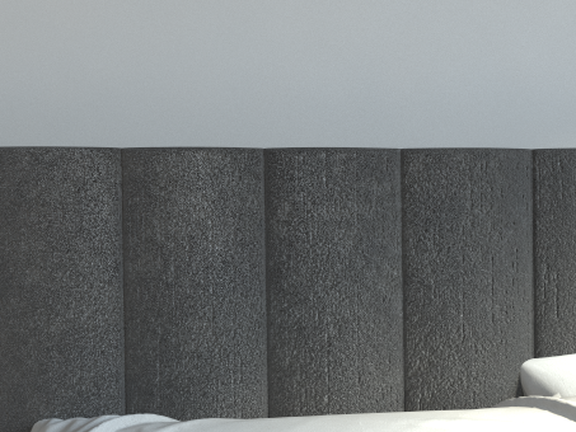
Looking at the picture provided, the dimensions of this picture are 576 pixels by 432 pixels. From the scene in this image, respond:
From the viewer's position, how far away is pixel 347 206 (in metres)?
1.39

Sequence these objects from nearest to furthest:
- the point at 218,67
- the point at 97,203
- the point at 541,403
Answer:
the point at 541,403, the point at 97,203, the point at 218,67

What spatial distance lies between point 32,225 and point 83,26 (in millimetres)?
308

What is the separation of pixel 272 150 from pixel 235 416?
324 millimetres

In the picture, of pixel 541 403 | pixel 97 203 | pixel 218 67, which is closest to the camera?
pixel 541 403

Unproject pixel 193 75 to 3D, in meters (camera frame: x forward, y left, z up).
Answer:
(1.54, 0.12, 0.19)

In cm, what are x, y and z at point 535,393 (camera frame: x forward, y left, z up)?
(139, -31, -22)

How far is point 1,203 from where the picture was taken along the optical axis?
1363 mm

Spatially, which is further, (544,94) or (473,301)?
(544,94)

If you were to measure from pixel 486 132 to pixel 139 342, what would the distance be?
1.82 feet

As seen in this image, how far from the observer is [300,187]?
1382mm

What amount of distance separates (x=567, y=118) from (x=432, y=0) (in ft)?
0.83

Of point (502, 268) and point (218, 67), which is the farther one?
point (218, 67)

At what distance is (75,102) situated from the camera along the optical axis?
1527mm

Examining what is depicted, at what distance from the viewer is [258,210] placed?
138cm

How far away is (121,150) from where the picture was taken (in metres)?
1.37

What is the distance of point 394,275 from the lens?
4.58ft

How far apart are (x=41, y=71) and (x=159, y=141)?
18cm

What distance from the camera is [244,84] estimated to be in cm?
154

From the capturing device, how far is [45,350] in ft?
4.49

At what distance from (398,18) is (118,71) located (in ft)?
1.26

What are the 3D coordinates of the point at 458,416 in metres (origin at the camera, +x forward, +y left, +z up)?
(1.24, -0.19, -0.22)

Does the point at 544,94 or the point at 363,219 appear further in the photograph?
the point at 544,94
